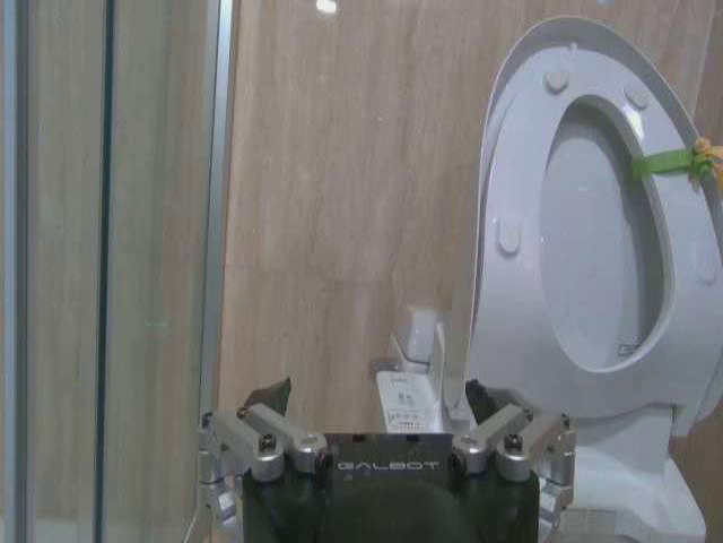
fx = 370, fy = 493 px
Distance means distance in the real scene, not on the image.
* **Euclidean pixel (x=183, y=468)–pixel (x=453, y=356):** 22.2 inches
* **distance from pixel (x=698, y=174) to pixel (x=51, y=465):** 33.6 inches
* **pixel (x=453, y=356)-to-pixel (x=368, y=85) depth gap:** 9.6 inches
